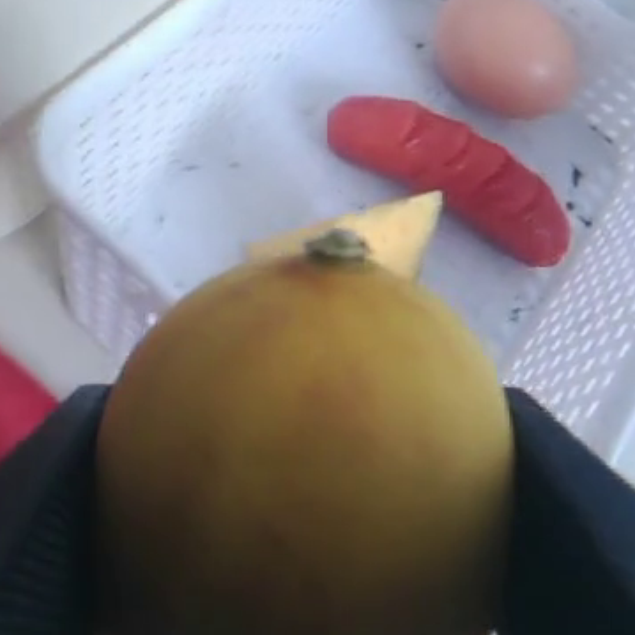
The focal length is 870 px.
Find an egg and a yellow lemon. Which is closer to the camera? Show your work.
Egg: at (501, 48), depth ≈ 31.4 cm
Yellow lemon: at (308, 437), depth ≈ 8.6 cm
Compare the depths: 8.6 < 31.4
Closer: yellow lemon
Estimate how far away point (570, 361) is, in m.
0.250
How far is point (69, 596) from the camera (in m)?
0.094
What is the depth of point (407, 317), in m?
0.098
